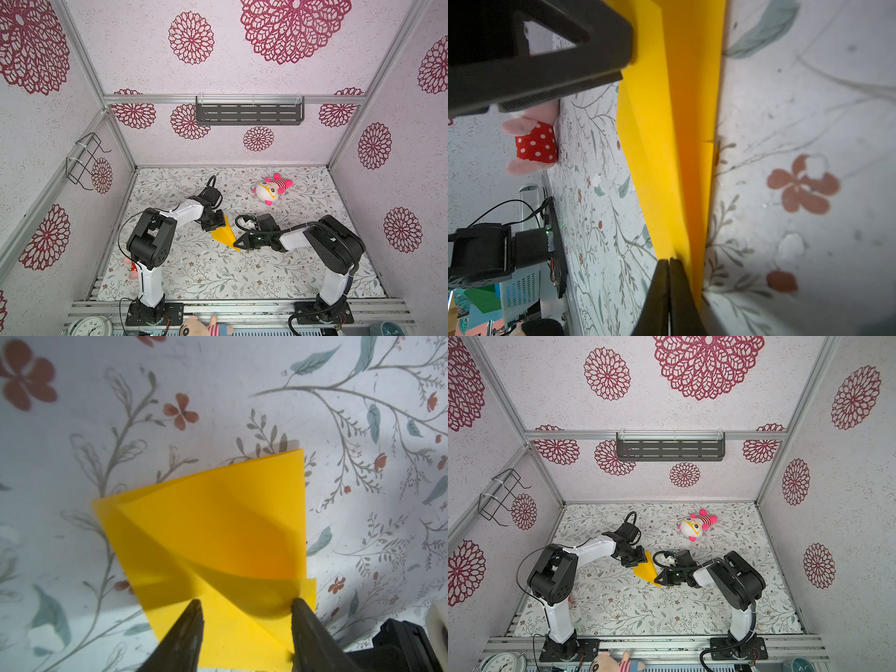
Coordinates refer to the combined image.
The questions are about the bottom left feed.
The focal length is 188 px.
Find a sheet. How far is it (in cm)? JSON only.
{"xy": [218, 525], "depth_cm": 9.2}
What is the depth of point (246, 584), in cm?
10.8
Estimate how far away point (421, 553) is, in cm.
19.4
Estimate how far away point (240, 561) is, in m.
0.103
